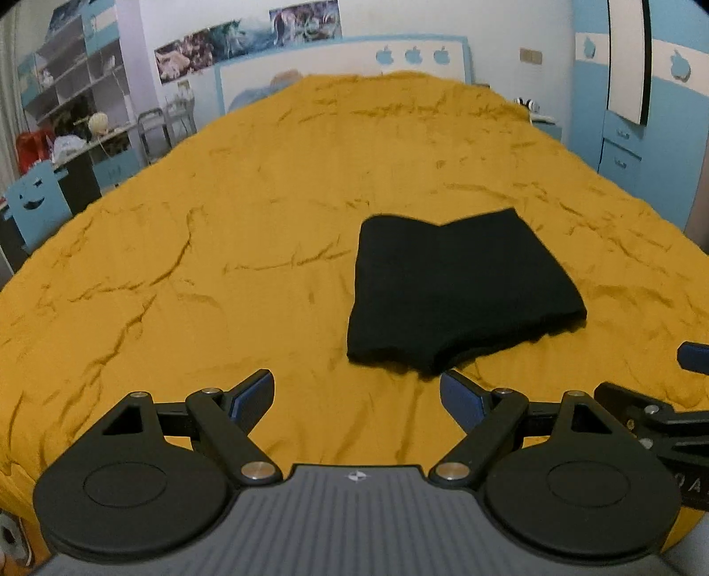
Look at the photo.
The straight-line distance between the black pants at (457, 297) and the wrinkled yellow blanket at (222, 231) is 417 mm.
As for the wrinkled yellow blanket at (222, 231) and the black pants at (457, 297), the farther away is the wrinkled yellow blanket.
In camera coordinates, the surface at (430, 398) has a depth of 218 mm.
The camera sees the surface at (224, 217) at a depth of 573 mm.
